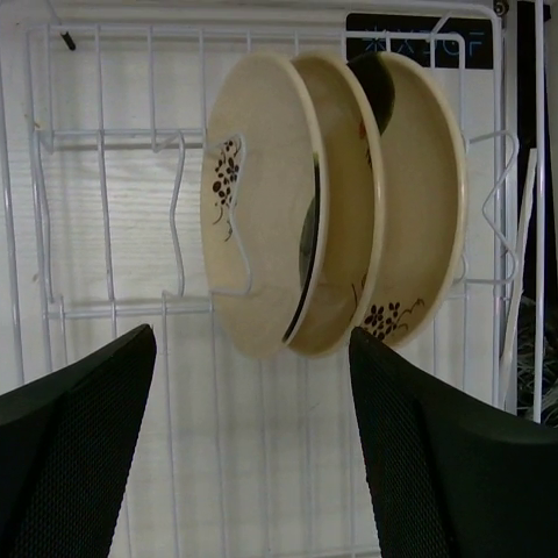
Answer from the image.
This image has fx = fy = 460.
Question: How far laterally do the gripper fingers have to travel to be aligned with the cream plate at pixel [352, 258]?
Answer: To be in line with the cream plate at pixel [352, 258], the fingertips should slide 1.6 inches right.

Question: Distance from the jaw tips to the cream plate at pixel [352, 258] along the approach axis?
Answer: For the fingertips to be even with the cream plate at pixel [352, 258], the arm must advance 2.0 inches.

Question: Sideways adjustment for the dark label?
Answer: Compared with the fingertips, the dark label sits off to the side by 5.8 inches right.

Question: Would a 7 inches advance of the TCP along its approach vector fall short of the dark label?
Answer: yes

